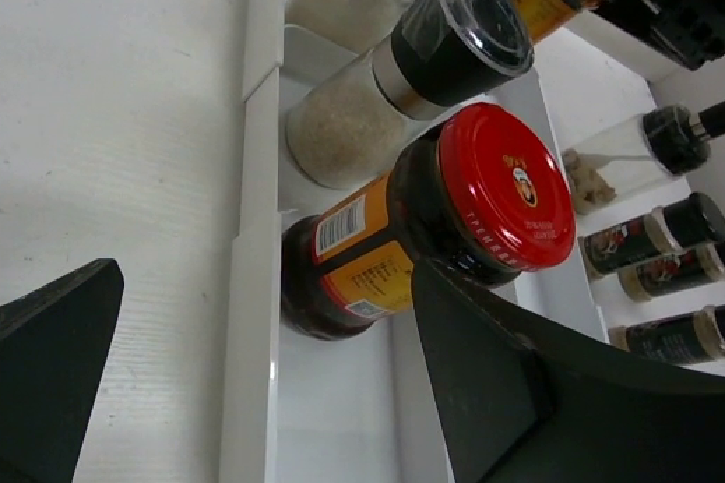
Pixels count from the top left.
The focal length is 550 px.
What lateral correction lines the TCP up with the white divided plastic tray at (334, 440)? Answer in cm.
3.1 to the right
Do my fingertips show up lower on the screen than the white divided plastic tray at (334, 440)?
no
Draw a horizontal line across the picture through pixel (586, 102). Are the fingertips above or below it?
below
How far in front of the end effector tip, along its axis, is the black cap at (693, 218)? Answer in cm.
16.3
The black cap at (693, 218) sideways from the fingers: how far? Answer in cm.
30.4 to the right
